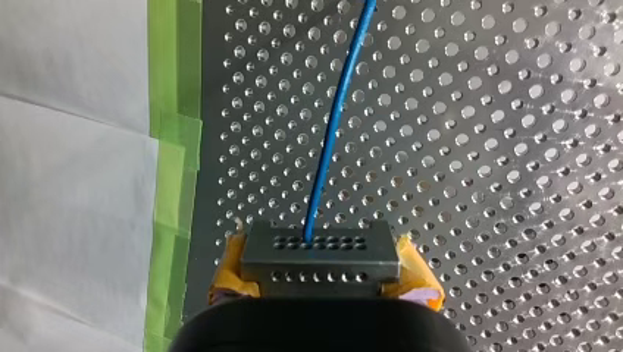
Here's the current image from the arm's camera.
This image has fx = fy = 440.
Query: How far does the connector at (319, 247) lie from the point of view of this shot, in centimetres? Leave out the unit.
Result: 11.9
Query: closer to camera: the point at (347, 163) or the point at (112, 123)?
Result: point at (347, 163)
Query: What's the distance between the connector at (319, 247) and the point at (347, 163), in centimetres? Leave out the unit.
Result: 23.6
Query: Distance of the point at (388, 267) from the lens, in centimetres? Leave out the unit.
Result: 11.3
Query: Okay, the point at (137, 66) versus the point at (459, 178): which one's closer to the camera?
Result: point at (459, 178)
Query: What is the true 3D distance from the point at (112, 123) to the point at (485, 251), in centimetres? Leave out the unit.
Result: 34.1
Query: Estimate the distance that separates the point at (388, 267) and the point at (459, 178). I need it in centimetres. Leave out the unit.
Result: 23.6
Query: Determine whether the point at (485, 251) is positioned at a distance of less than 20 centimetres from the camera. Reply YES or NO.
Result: NO
